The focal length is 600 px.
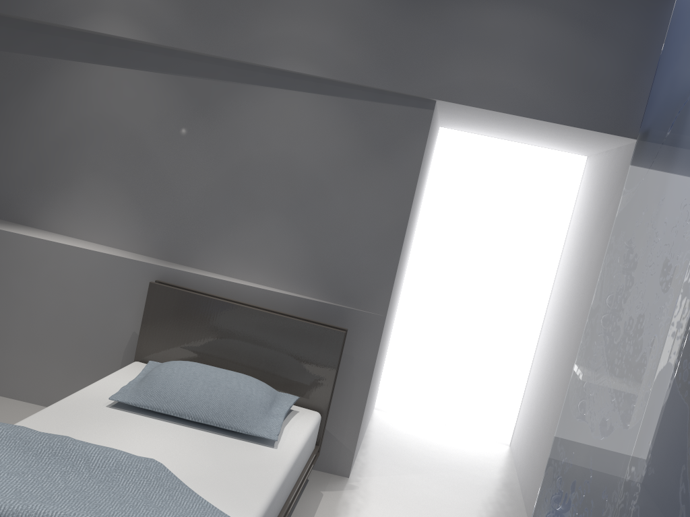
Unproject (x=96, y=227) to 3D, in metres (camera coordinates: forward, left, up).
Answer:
(3.28, 1.37, 0.17)

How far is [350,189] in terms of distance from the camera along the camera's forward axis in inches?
119

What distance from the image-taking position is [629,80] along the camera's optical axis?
2745 millimetres

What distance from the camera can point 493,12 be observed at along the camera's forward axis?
2797 millimetres

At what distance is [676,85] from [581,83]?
0.47 m

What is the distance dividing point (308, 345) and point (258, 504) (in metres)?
1.00

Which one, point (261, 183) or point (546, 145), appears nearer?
point (261, 183)

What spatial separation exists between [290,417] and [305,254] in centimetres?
83

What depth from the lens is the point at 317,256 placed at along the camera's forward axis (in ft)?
10.1

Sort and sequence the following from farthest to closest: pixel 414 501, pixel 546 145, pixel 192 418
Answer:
pixel 546 145, pixel 414 501, pixel 192 418

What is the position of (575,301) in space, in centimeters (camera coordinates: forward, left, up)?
(325, -125, -23)

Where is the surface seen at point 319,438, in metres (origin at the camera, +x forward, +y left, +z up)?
(2.93, 0.12, -0.88)

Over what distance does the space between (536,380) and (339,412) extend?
138 cm

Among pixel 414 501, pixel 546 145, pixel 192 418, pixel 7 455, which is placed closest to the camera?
pixel 7 455

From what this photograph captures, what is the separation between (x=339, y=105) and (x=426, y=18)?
0.58 m

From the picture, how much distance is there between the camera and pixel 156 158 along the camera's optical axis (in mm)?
3182

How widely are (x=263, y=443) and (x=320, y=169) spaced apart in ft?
4.48

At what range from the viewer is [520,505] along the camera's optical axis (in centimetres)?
328

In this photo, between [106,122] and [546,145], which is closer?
[106,122]

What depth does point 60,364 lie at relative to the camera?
3193mm

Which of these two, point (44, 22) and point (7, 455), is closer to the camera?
point (7, 455)

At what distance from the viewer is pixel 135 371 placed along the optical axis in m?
2.87

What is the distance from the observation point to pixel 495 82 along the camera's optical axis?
9.28 feet
